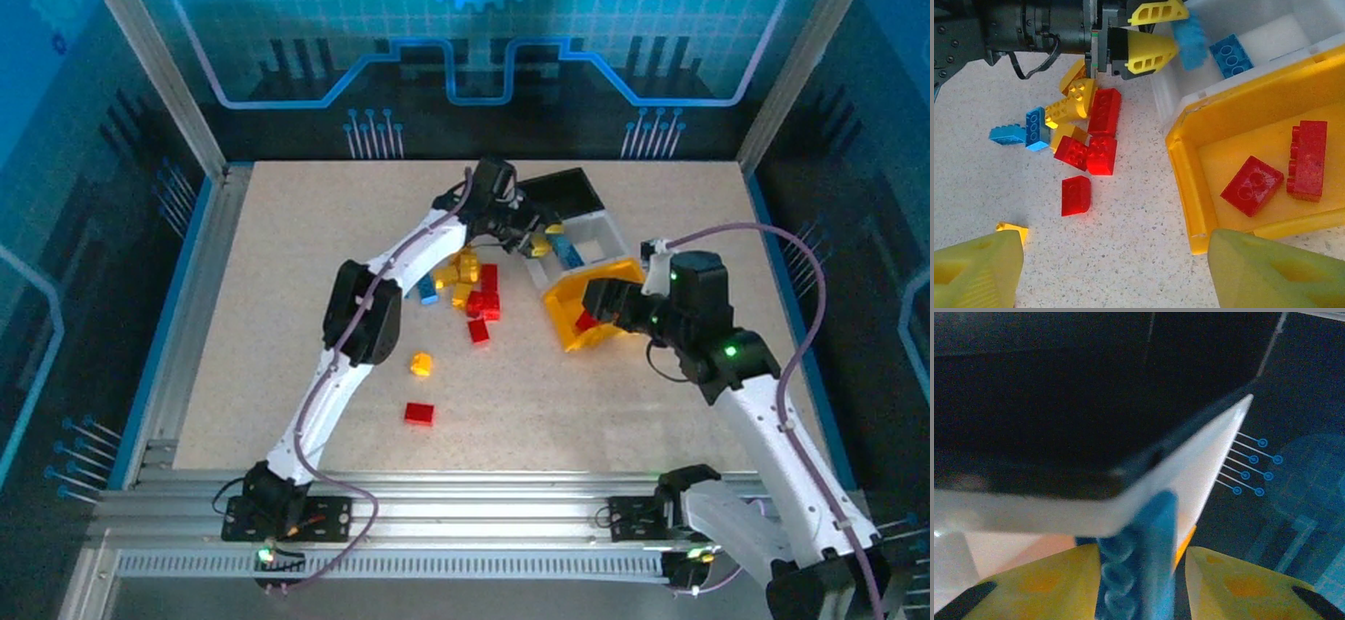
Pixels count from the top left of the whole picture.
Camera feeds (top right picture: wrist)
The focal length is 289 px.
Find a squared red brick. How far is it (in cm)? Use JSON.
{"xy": [1307, 160], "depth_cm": 23.6}
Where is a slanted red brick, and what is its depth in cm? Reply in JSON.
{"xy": [1252, 186], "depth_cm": 25.9}
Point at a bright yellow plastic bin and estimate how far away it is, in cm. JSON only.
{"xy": [1191, 179], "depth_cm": 27.0}
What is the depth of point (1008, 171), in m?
0.476
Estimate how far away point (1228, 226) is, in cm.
27.6
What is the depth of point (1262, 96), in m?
0.243
